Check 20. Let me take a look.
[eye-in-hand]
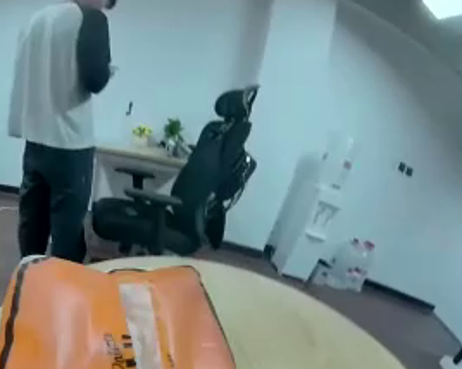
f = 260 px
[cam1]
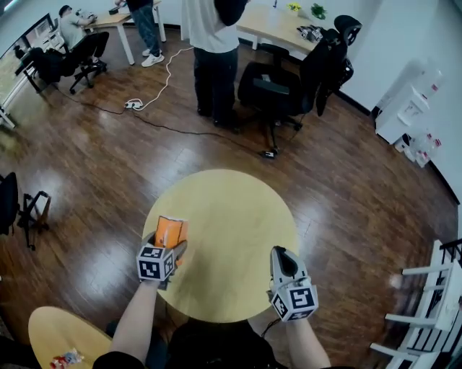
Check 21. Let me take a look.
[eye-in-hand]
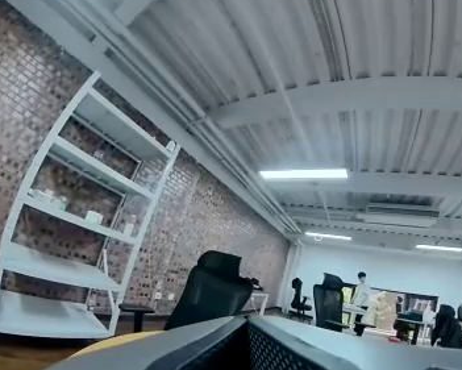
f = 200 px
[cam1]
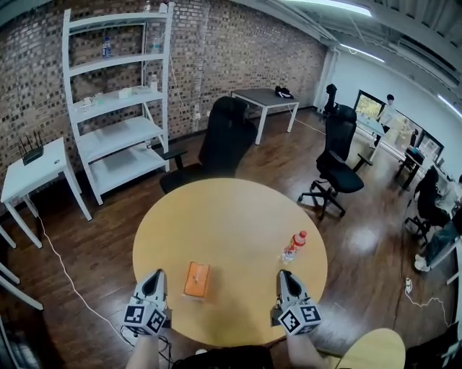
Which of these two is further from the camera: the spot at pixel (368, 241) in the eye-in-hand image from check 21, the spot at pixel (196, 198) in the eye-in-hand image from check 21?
spot at pixel (368, 241) in the eye-in-hand image from check 21
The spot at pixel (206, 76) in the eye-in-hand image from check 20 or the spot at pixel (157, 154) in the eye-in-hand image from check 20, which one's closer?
spot at pixel (157, 154) in the eye-in-hand image from check 20
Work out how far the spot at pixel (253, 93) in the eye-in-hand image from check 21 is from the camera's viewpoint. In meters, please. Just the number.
2.20
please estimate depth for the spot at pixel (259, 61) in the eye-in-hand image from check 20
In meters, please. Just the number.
2.42
